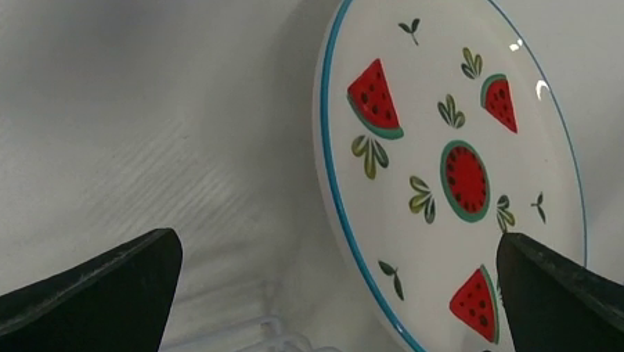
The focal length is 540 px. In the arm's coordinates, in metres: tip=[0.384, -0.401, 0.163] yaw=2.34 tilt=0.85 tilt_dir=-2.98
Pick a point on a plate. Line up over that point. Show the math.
Plate: at (454, 148)
Going straight down, the gripper lands at: (201, 164)
Offset right in the image ≈ 0.107 m
Offset up in the image ≈ 0.006 m
Image right, in the arm's axes = (cos(yaw), sin(yaw)) = (cos(2.34), sin(2.34)) = (-0.696, 0.718)
Image up, in the arm's axes = (-sin(yaw), cos(yaw)) = (-0.718, -0.696)
Move = offset right · image right + offset up · image up = 0.107 · (-0.696, 0.718) + 0.006 · (-0.718, -0.696) = (-0.079, 0.073) m
Goal = tip + move = (0.384, -0.401) + (-0.079, 0.073) = (0.305, -0.328) m
Length of the move = √((-0.079)² + 0.073²) = 0.108 m
Already lined up (within 0.02 m)? 0.108 ≥ 0.02, so no
